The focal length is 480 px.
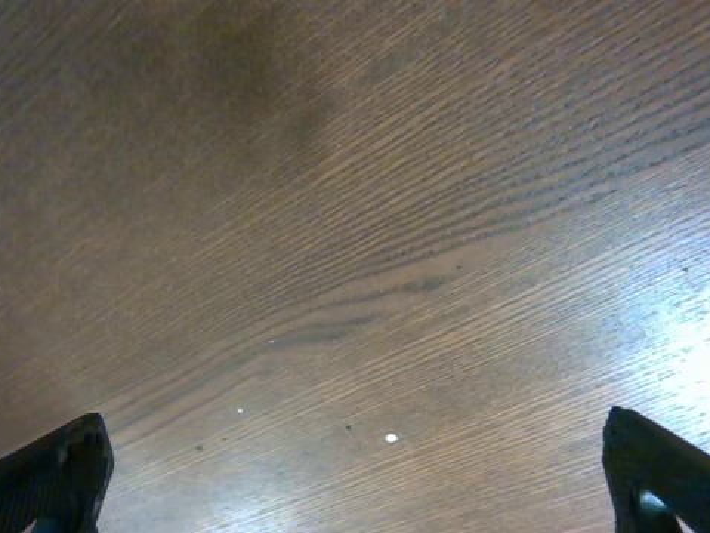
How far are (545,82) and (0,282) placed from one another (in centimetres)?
28.4

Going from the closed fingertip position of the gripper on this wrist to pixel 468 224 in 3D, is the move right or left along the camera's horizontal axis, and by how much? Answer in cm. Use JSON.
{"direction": "right", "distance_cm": 5.1}

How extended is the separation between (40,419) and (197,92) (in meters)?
0.216

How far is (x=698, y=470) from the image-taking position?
0.235 ft

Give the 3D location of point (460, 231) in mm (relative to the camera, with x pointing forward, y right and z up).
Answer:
(205, 45, 15)

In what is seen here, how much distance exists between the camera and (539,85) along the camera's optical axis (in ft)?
0.603

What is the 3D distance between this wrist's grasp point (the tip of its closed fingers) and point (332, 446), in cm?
16.4

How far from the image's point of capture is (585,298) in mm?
205

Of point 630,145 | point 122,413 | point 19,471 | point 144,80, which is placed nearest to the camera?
point 19,471

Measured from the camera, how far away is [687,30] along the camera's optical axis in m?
0.172

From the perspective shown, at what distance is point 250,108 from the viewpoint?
204mm

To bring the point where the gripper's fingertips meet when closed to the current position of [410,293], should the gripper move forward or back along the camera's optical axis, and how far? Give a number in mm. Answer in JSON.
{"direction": "forward", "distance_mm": 122}

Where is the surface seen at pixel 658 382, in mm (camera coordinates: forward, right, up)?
(211, 132, -51)

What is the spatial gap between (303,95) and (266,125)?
0.020 metres

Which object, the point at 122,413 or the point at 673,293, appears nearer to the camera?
the point at 673,293

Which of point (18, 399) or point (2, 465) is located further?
point (18, 399)

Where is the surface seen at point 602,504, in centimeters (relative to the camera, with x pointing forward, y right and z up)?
(23.3, 11.9, -11.4)

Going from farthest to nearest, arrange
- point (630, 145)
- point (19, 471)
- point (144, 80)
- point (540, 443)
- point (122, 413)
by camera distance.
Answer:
point (122, 413) > point (540, 443) > point (144, 80) > point (630, 145) > point (19, 471)

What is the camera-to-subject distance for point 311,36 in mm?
191

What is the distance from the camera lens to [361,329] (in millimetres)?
226

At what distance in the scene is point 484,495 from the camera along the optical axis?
0.795 feet

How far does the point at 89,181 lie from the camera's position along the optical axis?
0.741 ft

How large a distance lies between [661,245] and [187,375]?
228mm

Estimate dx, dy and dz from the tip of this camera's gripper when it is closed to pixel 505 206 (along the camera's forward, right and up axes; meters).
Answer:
(0.104, 0.065, 0.059)

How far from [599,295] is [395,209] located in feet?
0.305

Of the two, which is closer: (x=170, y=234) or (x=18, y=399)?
(x=170, y=234)

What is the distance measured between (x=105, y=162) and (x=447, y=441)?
21.2cm
